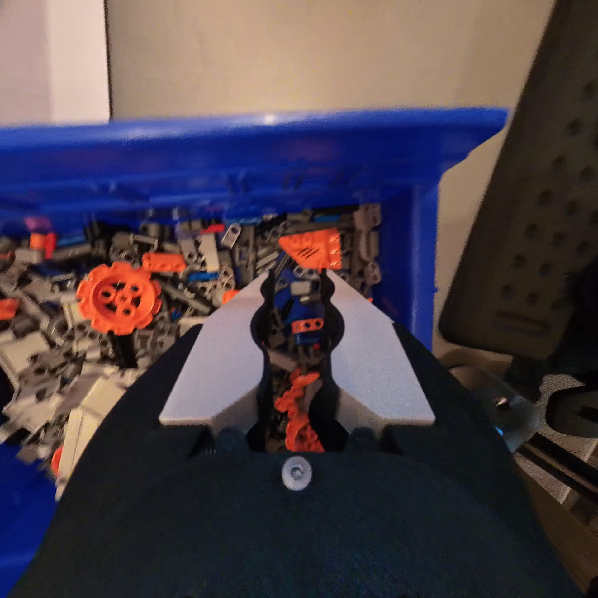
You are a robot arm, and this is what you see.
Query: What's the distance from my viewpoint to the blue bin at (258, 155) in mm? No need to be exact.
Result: 84
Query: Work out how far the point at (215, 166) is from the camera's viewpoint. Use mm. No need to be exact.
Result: 89
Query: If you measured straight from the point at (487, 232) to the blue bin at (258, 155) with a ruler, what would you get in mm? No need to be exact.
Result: 176
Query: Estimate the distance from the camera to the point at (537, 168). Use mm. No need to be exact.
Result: 165
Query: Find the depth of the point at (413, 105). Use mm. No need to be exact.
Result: 167
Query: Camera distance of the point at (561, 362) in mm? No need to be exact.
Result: 312
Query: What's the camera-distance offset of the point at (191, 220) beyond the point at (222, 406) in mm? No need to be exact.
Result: 91
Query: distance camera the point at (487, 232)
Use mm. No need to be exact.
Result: 179
